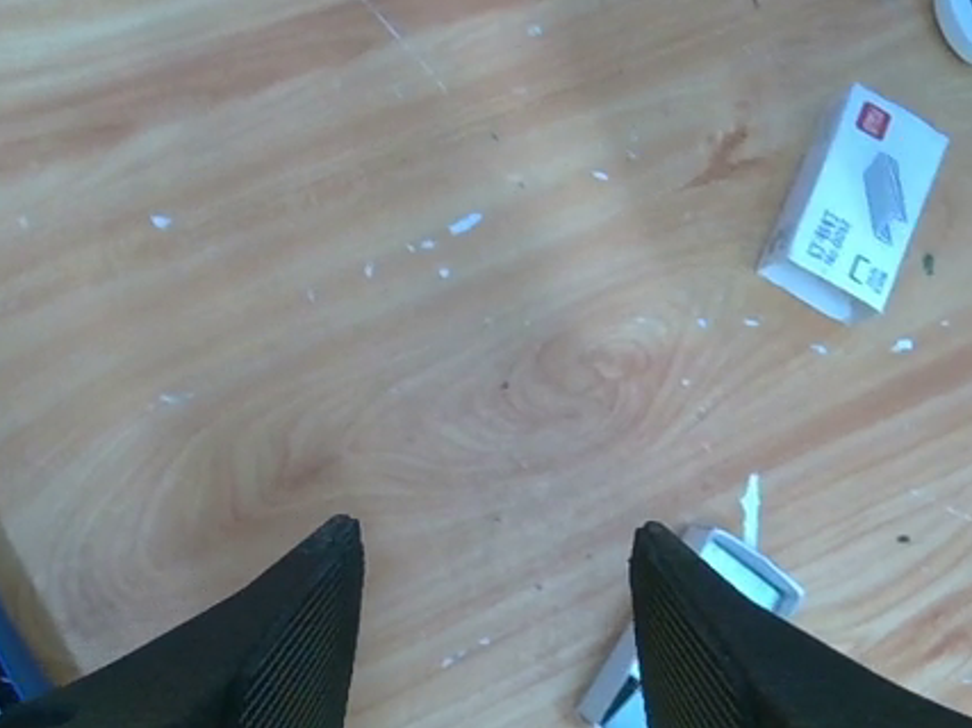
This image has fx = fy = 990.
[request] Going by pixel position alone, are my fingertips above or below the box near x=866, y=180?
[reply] Below.
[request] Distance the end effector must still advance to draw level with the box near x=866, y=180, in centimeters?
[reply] 12.7 centimeters.
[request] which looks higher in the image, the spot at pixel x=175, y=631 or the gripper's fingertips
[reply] The gripper's fingertips.
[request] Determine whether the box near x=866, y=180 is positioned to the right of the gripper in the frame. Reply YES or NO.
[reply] YES.
